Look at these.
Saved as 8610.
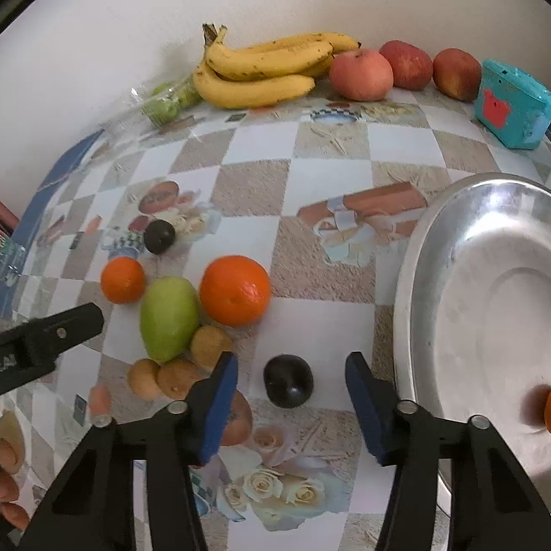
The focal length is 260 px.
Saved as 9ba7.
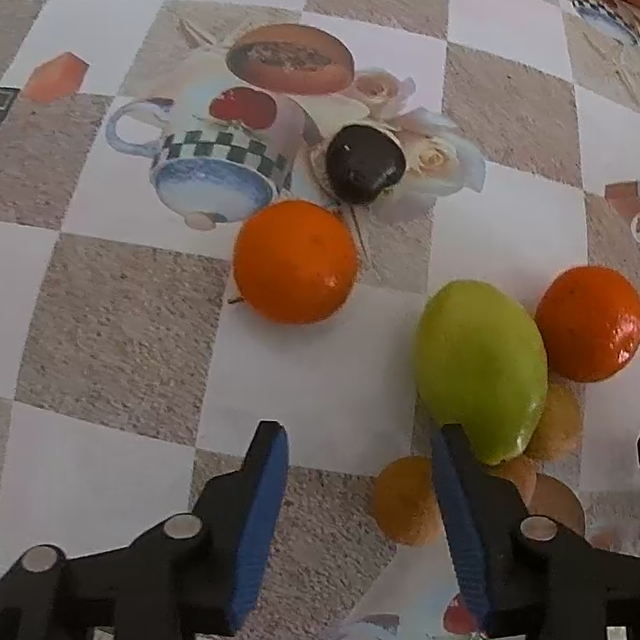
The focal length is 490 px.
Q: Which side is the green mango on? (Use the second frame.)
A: right
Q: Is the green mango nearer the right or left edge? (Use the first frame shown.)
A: left
